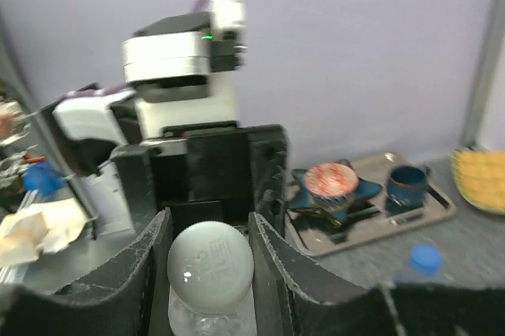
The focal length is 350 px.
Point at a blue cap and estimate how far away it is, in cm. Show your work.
Position in the image: (425, 256)
Edge pixels: (425, 245), (425, 273)
Span in pixels = 273 - 245 = 28 px
True span ≈ 3.5 cm
Depth = focal length × true span / span in pixels = 350 × 3.5 / 28 = 43.8 cm
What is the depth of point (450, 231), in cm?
69.5
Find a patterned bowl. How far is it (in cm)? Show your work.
Position in the image: (331, 183)
Edge pixels: (312, 197), (354, 172)
Span in pixels = √((354 - 312)² + (197 - 172)²) = 49 px
True span ≈ 11.7 cm
Depth = focal length × true span / span in pixels = 350 × 11.7 / 49 = 83.6 cm
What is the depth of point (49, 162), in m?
0.798
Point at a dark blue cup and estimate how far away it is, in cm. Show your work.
Position in the image: (407, 185)
Edge pixels: (406, 207), (409, 165)
Span in pixels = √((409 - 406)² + (207 - 165)²) = 42 px
True span ≈ 9.4 cm
Depth = focal length × true span / span in pixels = 350 × 9.4 / 42 = 78.3 cm
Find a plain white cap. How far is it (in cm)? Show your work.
Position in the image: (210, 259)
Edge pixels: (210, 221), (210, 315)
Span in pixels = 315 - 221 = 94 px
True span ≈ 3.8 cm
Depth = focal length × true span / span in pixels = 350 × 3.8 / 94 = 14.1 cm
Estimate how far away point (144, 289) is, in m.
0.084
